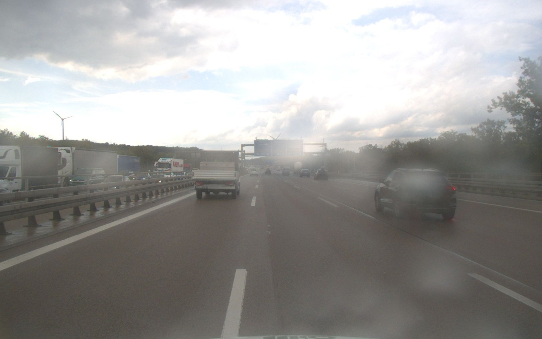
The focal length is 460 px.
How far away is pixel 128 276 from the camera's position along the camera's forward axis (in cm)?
635

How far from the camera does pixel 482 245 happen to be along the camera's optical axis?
931cm

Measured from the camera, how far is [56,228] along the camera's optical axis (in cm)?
1080

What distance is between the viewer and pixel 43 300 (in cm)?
525

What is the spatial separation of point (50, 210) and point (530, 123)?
46.2 meters

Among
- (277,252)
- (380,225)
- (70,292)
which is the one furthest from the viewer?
(380,225)

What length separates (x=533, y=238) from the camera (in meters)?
10.2

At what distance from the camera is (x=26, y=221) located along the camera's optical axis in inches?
450

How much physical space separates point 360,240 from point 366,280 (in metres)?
3.69

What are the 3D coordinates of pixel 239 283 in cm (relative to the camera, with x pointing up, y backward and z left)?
(-148, -609, 48)

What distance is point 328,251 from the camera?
841 cm

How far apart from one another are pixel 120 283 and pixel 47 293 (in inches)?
33.7

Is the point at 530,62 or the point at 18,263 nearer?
the point at 18,263

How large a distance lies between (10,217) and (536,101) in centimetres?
4270

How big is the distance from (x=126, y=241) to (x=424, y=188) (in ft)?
26.0

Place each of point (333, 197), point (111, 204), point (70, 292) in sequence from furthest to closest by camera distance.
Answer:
point (333, 197) → point (111, 204) → point (70, 292)

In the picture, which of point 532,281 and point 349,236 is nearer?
point 532,281

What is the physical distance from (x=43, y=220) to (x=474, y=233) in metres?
10.9

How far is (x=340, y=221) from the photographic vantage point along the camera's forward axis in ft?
43.8

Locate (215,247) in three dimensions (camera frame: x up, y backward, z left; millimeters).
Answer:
(-1472, -8675, 1141)

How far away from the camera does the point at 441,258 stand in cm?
779

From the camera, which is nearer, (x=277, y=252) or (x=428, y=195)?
(x=277, y=252)

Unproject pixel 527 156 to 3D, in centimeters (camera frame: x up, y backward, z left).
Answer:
(109, -5239, -2894)
